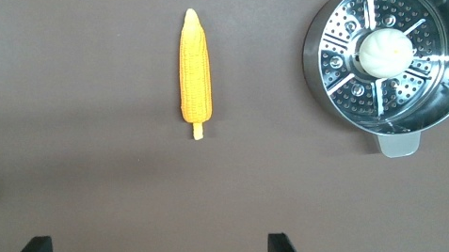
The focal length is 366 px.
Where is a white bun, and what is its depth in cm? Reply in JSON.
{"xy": [381, 52], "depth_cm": 55.4}
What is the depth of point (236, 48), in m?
0.598
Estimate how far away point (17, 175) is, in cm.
63.7
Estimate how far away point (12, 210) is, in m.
0.647
